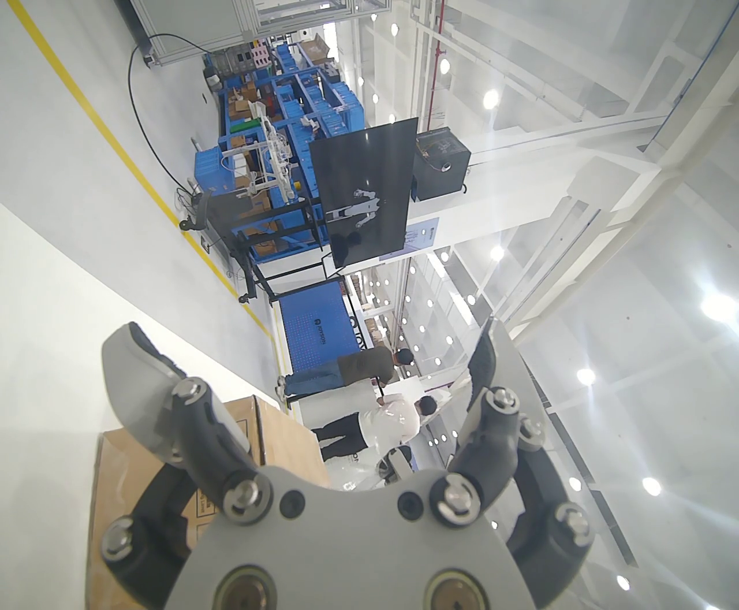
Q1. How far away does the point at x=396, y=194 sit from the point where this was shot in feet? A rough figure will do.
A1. 8 feet

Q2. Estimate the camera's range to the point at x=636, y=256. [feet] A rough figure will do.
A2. 12 feet

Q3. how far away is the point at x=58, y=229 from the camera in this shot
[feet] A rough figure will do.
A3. 3 feet

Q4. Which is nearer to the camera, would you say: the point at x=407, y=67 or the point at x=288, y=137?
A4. the point at x=288, y=137

